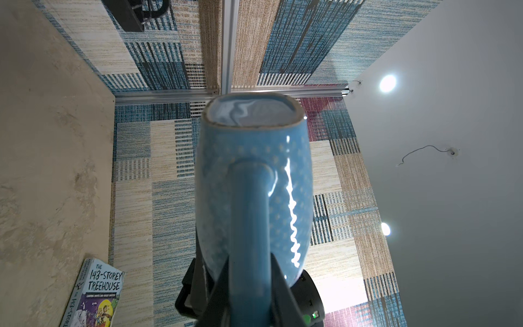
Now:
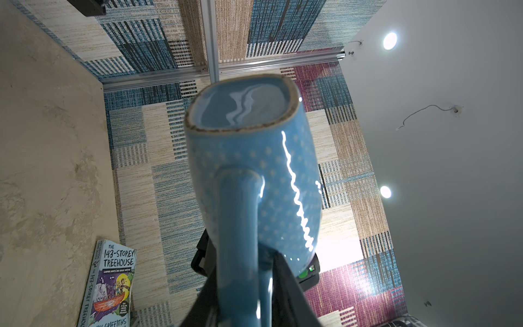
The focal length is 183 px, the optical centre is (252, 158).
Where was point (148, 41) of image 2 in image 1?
[166, 62]
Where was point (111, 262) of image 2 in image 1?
[96, 284]
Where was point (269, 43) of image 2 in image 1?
[279, 74]
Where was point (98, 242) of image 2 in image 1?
[86, 260]
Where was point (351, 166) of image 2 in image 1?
[355, 199]
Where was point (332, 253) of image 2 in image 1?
[335, 292]
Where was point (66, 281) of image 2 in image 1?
[44, 305]
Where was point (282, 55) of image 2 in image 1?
[290, 86]
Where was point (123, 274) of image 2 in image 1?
[106, 300]
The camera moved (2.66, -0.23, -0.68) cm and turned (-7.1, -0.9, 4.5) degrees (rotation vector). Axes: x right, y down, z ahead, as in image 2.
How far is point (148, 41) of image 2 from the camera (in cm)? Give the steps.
In image 1: (166, 62)
Lens distortion: small, but non-square pixels can throw off triangulation
Depth by eye ≈ 54.0 cm
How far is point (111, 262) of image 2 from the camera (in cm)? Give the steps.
In image 1: (96, 284)
Lens distortion: small, but non-square pixels can throw off triangulation
Depth by eye ≈ 47.0 cm
